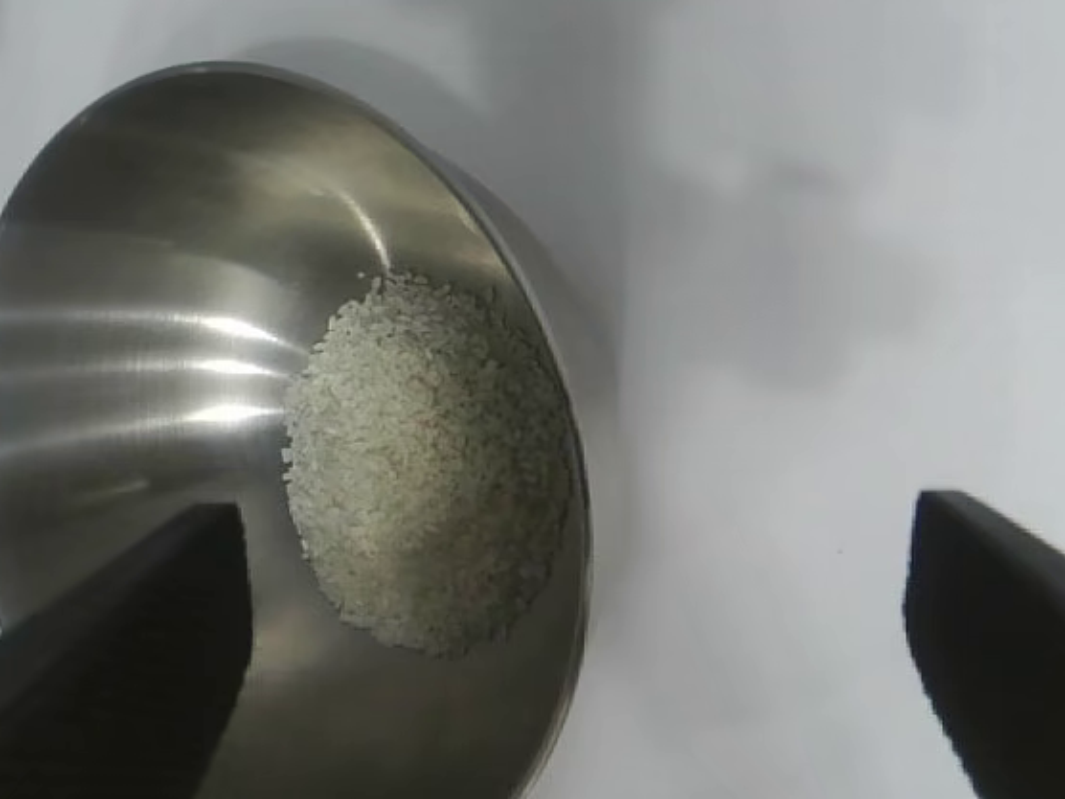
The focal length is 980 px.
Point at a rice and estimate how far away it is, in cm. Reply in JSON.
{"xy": [424, 407], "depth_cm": 30.3}
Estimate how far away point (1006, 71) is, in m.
0.241
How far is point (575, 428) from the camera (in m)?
0.192
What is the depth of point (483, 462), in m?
0.295
